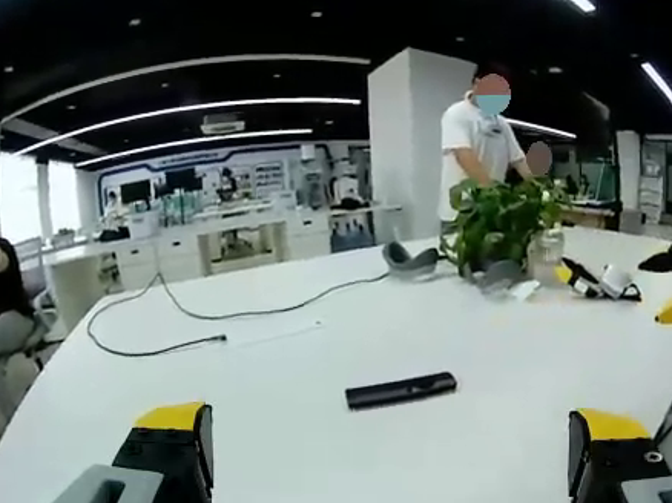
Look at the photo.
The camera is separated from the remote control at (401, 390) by 16 inches.
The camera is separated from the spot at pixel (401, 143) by 123 inches.
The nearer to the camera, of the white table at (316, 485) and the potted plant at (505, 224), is the white table.
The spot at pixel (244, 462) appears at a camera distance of 12 inches.
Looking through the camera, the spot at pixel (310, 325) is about 26 inches away.
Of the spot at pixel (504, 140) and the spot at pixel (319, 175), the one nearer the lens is the spot at pixel (504, 140).
